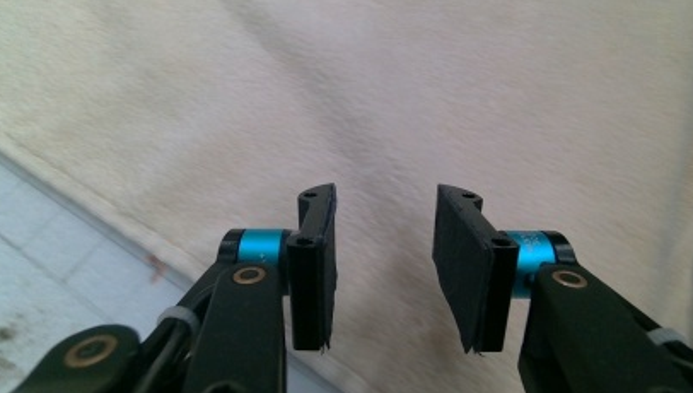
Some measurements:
Camera-to-point at (405, 122) range? Measure in inches. Round it. Return JSON. Answer: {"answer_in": 6}
Give the pixel coordinates of the towel. Return JSON. Answer: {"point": [415, 96]}
